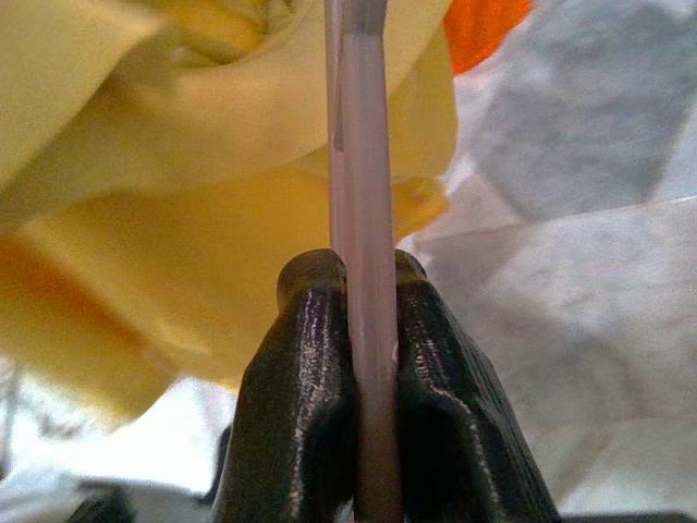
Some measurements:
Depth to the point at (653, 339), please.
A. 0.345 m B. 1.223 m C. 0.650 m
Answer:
C.
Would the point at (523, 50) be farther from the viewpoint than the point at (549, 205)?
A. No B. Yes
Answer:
B.
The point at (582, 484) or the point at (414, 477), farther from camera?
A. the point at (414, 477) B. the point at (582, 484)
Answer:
B.
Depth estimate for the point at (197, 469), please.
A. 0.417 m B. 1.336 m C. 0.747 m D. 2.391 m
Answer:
C.
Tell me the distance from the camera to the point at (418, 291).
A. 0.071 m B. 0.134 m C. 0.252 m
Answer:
A.
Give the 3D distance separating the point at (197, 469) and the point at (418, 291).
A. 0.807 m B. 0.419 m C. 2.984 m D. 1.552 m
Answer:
A.
